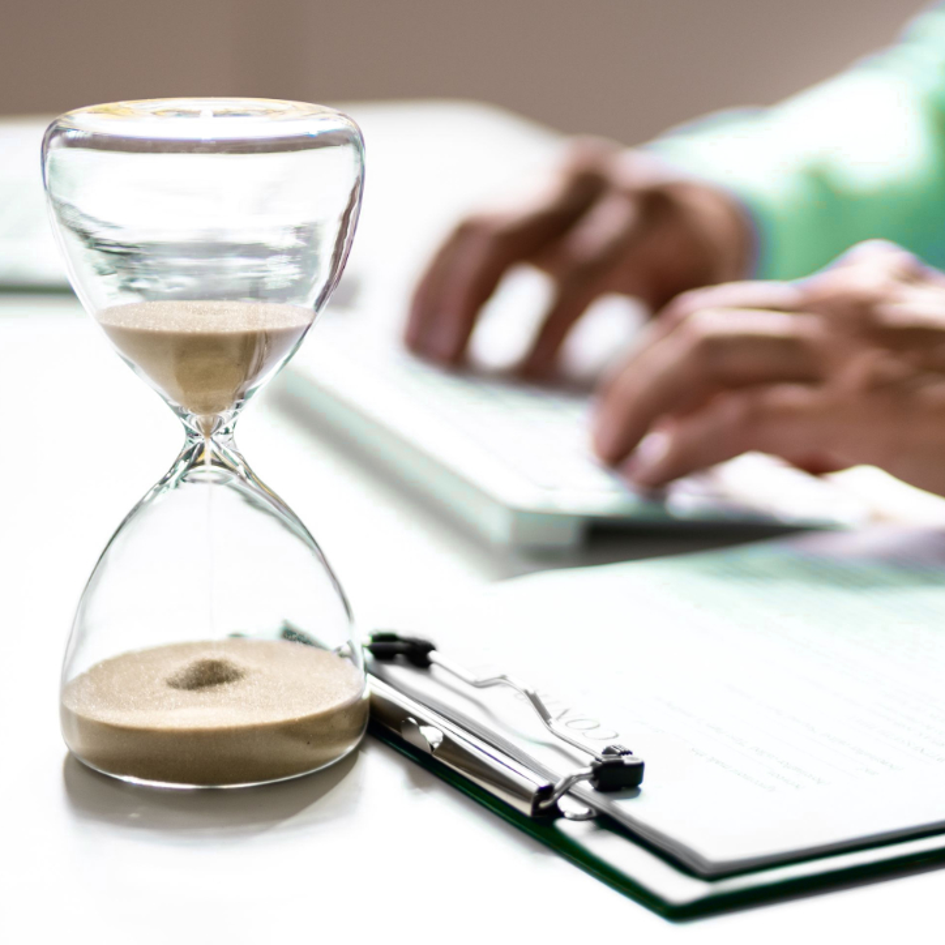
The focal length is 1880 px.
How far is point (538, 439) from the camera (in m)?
0.868
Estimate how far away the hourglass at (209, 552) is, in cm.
52.8
